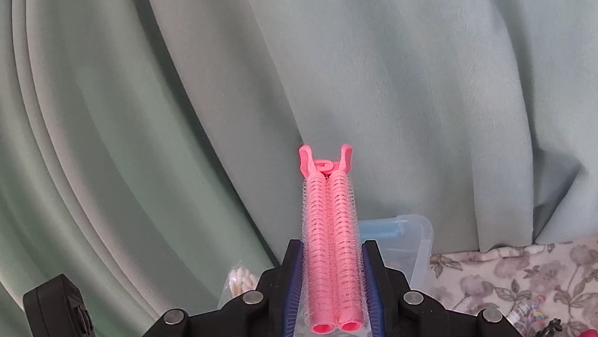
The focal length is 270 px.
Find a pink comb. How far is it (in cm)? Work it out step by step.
Position in the image: (330, 224)
Edge pixels: (303, 240), (357, 236)
Span in the image = √((357 − 303)² + (240 − 236)²) = 54 px
Actual span ≈ 2.5 cm
Distance from the camera = focal length × actual span ÷ span in the image = 270 × 2.5 ÷ 54 = 12.5 cm
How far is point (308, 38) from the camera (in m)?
0.281
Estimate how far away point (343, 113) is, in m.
0.326
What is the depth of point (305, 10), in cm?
26.2
